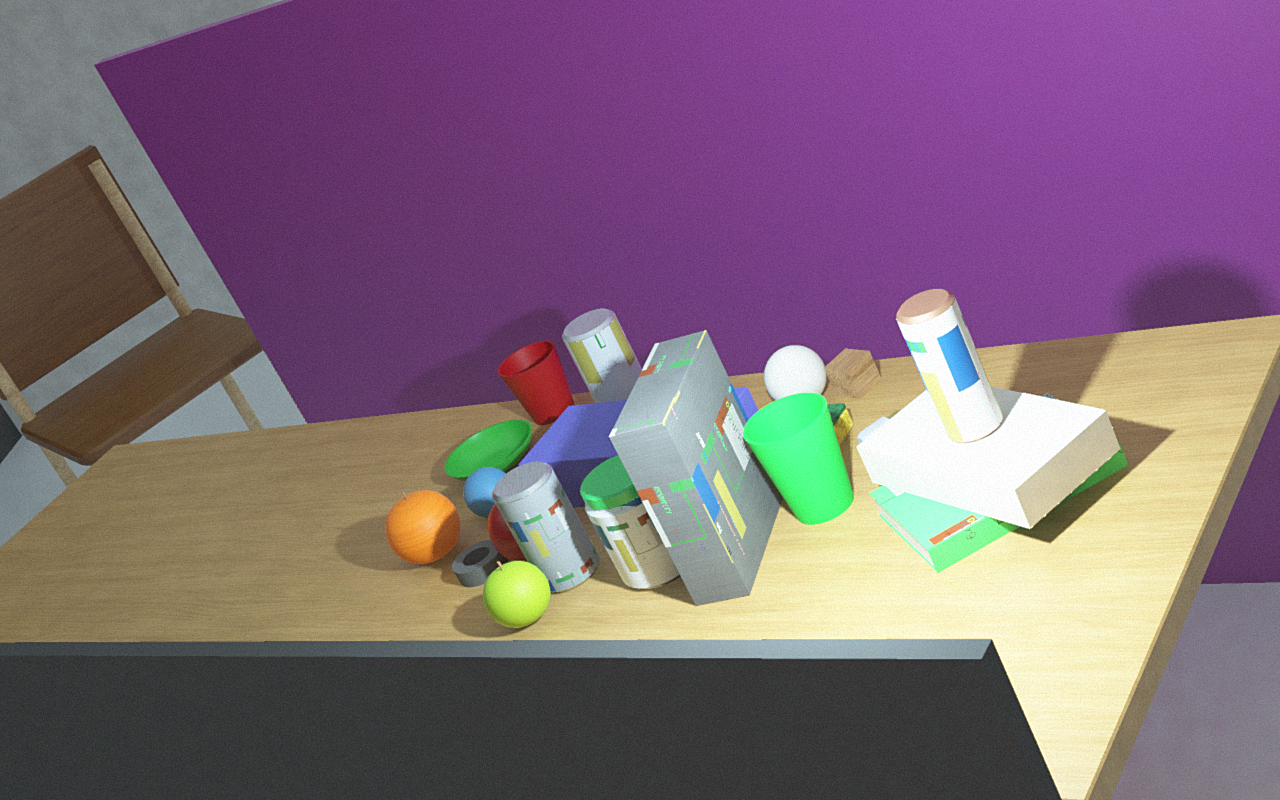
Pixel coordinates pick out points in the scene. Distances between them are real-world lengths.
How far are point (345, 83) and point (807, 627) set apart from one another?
1336 millimetres

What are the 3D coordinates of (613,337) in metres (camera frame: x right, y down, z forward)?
(-0.030, -0.071, 2.096)

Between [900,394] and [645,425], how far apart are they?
38.3 centimetres

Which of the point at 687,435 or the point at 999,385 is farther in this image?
the point at 999,385

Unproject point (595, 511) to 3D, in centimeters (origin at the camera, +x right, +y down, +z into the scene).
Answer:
(-4.3, 10.7, 176.7)

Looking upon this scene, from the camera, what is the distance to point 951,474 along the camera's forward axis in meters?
1.610

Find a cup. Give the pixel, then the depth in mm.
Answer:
(538, 381), 2190 mm

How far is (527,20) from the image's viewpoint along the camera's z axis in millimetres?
2416

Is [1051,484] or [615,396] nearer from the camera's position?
[1051,484]

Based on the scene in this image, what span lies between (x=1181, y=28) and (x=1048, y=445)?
64.4 cm

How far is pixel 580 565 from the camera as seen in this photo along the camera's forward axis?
1.852 m

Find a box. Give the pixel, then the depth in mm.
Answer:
[697, 468], 1670 mm

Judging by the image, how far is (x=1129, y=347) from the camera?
1798 millimetres

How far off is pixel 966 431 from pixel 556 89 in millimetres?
1025

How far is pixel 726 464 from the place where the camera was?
1.730 meters

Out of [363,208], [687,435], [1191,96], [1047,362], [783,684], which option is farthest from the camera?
[363,208]

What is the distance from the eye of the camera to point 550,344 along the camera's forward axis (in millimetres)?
2225

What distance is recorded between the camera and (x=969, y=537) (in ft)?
5.276

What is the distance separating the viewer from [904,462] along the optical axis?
5.458 ft
